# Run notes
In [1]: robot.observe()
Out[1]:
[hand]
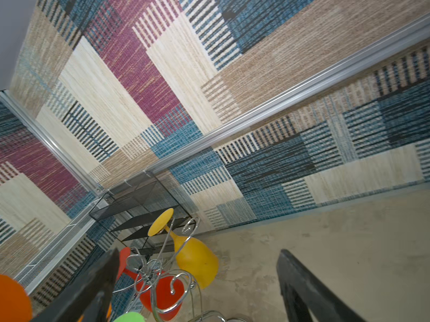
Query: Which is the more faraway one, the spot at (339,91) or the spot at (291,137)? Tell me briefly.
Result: The spot at (291,137), by depth.
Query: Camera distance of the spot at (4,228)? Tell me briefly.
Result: Roughly 56cm.
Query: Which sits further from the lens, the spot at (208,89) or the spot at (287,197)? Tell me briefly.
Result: It would be the spot at (287,197).
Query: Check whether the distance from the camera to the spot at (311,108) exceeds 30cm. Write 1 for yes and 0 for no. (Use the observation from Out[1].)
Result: 1
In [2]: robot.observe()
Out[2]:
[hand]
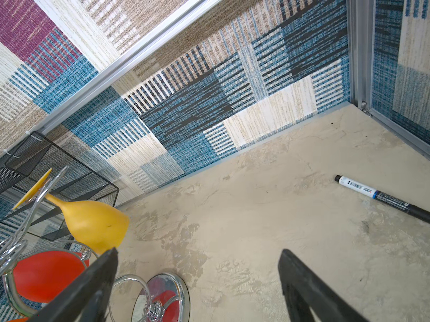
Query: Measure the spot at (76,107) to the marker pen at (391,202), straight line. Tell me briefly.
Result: It's about 67cm.
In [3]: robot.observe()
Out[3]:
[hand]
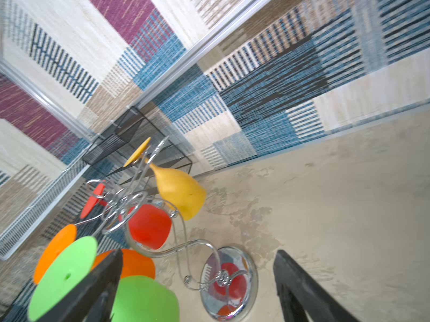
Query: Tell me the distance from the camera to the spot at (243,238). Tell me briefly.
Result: The camera is 48cm from the spot at (243,238).
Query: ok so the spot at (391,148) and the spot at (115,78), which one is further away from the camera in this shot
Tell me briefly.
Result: The spot at (115,78) is more distant.
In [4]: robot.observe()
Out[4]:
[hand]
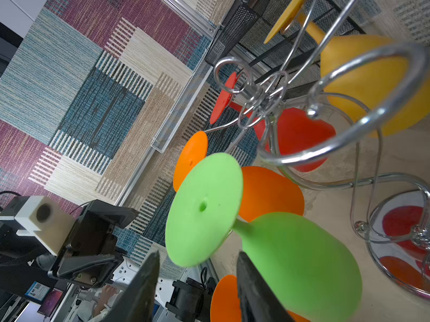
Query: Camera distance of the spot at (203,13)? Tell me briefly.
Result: Depth: 69cm.
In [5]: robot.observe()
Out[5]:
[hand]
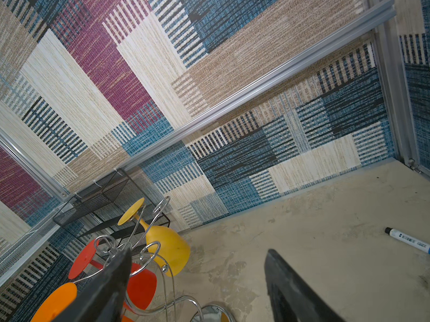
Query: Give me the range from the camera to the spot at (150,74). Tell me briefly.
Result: It's roughly 52cm from the lens.
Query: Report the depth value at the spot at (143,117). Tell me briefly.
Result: Approximately 59cm.
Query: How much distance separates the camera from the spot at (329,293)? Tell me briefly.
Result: That's 40cm.
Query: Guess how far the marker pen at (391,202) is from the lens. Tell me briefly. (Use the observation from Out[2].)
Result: Somewhere near 33cm.
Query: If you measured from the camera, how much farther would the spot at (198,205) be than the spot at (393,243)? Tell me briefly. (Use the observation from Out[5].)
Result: Close to 35cm.
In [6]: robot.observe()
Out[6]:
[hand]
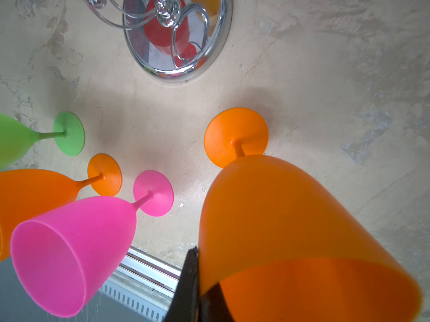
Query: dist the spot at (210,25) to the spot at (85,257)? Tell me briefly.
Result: The distance is about 25cm.
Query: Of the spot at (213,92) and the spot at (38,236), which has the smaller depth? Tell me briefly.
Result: The spot at (38,236) sits closer.
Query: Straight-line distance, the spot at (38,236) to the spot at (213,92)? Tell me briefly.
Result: 24cm
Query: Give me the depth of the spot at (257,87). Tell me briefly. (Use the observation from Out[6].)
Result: Approximately 24cm.
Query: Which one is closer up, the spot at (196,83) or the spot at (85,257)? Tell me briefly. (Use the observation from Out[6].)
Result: The spot at (85,257), I think.
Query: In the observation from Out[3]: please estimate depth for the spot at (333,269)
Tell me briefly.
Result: 35cm or so.
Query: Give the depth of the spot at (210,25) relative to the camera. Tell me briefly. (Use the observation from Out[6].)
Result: Depth: 22cm.
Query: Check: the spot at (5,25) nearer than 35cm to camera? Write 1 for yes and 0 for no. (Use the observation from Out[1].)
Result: 0
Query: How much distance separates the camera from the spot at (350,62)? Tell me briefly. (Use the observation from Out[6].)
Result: The camera is 21cm from the spot at (350,62).
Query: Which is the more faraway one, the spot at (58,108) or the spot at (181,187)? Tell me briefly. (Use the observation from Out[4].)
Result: The spot at (58,108) is farther.
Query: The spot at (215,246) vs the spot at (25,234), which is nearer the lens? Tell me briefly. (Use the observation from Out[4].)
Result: That would be the spot at (215,246).
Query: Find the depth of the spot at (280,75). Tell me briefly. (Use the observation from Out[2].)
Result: About 48cm from the camera.
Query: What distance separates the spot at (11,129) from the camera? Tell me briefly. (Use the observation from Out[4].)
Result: That's 57cm.
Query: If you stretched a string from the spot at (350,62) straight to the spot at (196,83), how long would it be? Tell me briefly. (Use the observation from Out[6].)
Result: approx 18cm
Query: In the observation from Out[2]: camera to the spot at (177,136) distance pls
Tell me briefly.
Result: The camera is 58cm from the spot at (177,136).
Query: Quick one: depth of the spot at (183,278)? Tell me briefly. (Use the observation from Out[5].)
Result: Roughly 62cm.
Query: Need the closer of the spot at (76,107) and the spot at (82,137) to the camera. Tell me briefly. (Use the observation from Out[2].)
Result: The spot at (76,107), I think.
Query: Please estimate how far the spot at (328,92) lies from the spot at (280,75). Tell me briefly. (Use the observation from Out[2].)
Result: ~14cm
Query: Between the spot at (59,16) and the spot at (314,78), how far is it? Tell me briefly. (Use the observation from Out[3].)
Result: Somewhere around 71cm.
